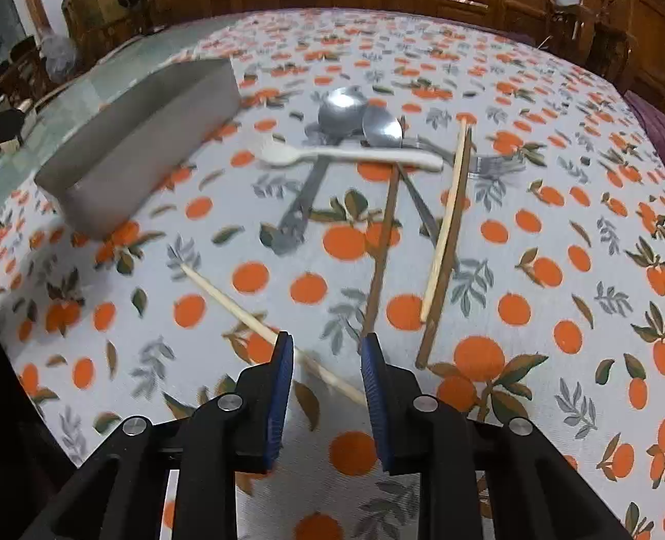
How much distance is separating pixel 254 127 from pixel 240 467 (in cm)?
27.0

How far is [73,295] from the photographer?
176mm

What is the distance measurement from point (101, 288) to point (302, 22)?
60.1 cm

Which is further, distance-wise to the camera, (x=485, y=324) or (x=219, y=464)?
(x=485, y=324)

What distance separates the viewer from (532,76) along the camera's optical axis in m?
0.326

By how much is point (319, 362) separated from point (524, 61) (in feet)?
1.767

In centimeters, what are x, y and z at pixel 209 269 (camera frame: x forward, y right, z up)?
(18.1, -7.4, 0.0)

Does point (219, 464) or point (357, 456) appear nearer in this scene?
point (219, 464)

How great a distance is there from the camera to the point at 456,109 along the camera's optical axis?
26.2cm

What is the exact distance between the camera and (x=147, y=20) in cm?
124.3

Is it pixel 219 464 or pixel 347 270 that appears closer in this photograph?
pixel 219 464

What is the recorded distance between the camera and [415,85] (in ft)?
0.961

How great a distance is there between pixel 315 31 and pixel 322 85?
256 millimetres

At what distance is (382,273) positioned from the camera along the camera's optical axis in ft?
0.563

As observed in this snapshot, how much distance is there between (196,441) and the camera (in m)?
0.060

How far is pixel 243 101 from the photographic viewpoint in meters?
0.295

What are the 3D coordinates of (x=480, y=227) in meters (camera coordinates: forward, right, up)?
(0.184, 0.094, 0.027)
